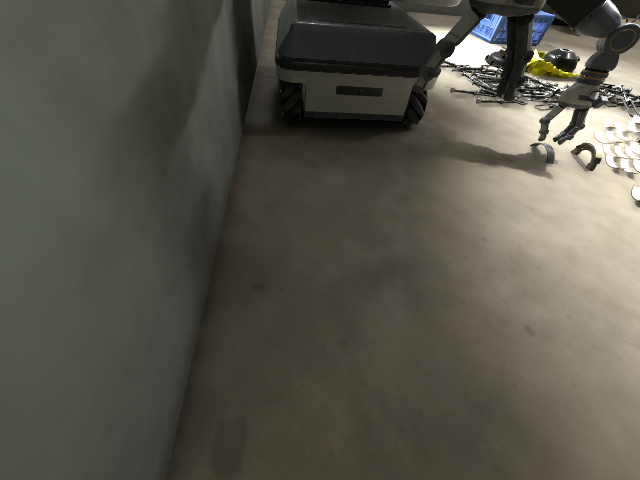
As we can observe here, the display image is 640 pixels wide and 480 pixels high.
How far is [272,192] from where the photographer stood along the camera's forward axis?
2.059 feet

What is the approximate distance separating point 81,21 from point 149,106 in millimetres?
89

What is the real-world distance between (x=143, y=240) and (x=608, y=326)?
0.746m

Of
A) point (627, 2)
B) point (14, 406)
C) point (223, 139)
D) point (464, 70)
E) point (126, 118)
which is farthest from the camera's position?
point (627, 2)

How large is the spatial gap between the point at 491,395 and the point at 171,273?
478 millimetres

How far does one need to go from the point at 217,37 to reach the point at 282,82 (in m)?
0.259

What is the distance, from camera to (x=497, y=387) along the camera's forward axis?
388 mm

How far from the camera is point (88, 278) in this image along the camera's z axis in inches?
7.38

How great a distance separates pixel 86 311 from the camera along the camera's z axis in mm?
185

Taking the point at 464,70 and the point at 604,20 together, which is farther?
the point at 464,70

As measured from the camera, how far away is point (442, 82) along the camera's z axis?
3.993 feet

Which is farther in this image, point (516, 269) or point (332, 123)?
point (332, 123)

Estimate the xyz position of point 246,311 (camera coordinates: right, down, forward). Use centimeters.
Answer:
(-12.3, 12.0, 43.2)

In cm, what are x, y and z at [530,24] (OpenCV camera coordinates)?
(27.6, -28.3, 33.9)

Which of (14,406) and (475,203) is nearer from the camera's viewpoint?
(14,406)

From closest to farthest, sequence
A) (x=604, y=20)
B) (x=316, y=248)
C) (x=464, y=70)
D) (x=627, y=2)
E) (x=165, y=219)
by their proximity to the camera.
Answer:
(x=165, y=219) → (x=316, y=248) → (x=604, y=20) → (x=464, y=70) → (x=627, y=2)

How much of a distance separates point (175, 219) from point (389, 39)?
737 millimetres

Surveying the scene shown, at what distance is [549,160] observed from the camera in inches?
32.02

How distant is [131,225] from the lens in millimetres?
239

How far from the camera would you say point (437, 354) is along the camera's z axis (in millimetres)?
412

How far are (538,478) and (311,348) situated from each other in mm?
325

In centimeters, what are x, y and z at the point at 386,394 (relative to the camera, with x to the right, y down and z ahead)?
(9.5, 22.1, 37.0)

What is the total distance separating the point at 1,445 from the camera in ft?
0.428
